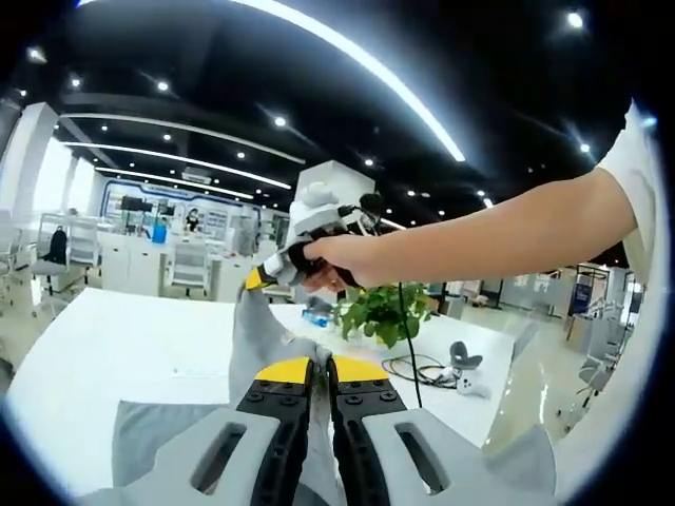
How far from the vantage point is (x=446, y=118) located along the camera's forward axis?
2.022m

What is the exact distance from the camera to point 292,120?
9.173 ft

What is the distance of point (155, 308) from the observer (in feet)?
2.354

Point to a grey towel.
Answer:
(259, 343)

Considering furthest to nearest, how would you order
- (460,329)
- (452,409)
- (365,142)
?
1. (365,142)
2. (460,329)
3. (452,409)

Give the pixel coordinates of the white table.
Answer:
(116, 348)

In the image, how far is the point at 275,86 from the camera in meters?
2.069

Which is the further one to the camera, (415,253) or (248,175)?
(248,175)

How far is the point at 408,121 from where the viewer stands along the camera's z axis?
239.9 cm

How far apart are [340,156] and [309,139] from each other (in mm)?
670

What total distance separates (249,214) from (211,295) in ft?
11.586

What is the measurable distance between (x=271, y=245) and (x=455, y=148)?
3.060 m

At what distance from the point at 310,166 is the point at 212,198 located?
2.864 meters

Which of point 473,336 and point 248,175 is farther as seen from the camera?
point 248,175

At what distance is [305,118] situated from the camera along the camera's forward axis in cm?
271.4

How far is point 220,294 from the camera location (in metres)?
2.589

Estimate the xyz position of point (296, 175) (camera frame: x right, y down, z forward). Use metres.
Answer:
(-0.786, -1.916, 4.940)

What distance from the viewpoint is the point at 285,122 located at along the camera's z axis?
283.1cm

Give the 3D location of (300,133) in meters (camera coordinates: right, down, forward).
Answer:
(-0.478, -1.946, 3.101)

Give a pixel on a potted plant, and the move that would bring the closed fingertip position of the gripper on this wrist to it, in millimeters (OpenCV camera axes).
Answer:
[379,311], offset (185, 151, 691)
